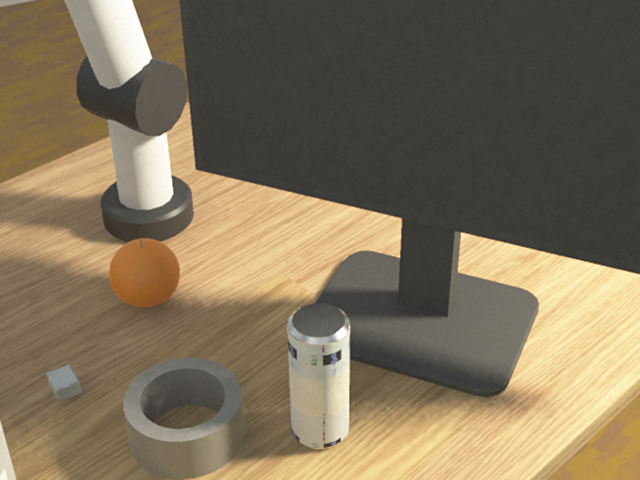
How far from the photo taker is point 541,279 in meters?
1.130

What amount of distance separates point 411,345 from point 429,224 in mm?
126

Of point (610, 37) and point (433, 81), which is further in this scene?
point (433, 81)

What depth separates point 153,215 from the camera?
1176mm

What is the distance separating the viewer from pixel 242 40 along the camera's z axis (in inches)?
37.99

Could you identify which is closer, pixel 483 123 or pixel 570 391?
pixel 483 123

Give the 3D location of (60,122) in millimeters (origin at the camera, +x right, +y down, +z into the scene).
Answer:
(-789, -357, 3119)

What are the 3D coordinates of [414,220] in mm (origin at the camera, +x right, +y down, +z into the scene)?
(92, -19, 999)

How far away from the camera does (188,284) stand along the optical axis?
1129 millimetres

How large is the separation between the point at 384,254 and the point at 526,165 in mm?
276

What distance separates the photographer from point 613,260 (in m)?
0.932

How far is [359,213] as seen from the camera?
1.237 m

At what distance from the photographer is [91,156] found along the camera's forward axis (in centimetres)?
135.0

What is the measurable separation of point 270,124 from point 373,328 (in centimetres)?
23.3

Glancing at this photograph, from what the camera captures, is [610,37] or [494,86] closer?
[610,37]

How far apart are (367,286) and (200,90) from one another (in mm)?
275

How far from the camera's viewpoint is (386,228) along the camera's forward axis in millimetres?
1211
